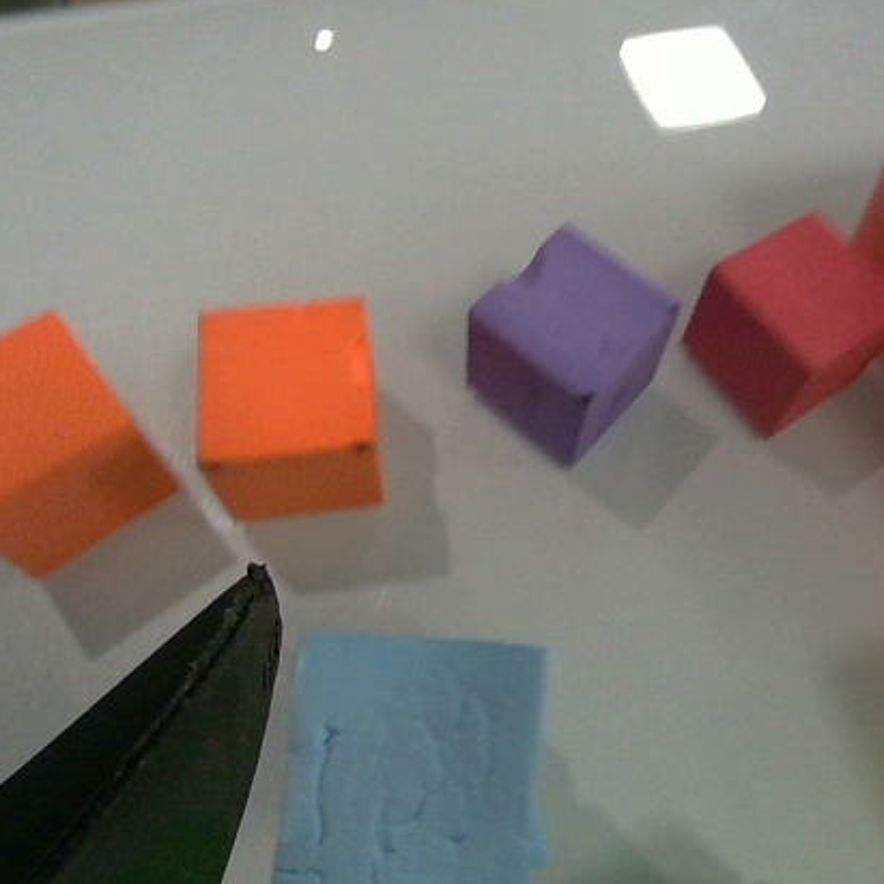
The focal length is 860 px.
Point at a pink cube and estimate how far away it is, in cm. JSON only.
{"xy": [794, 315], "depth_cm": 33.3}
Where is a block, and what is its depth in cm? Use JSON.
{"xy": [29, 448], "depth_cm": 27.5}
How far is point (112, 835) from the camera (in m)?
0.067
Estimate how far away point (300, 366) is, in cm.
30.0
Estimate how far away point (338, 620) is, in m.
0.320
